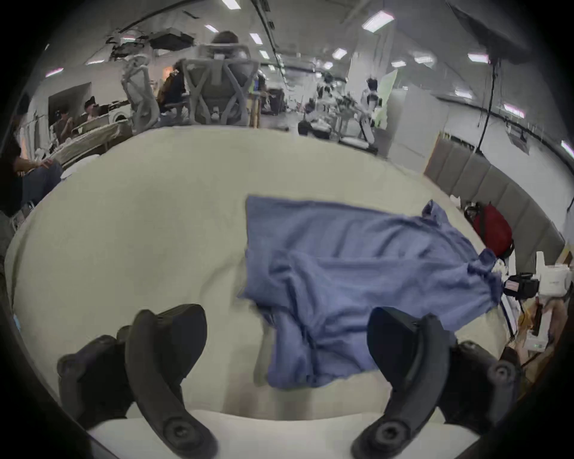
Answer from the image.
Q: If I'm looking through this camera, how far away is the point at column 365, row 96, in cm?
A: 207.0 centimetres
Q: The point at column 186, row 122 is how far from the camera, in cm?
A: 108.6 centimetres
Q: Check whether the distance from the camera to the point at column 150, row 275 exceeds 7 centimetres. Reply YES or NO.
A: YES
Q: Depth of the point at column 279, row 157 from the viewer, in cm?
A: 48.2 centimetres
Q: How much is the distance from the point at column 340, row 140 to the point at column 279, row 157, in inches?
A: 108.7 inches
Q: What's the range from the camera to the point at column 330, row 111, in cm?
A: 306.0 centimetres
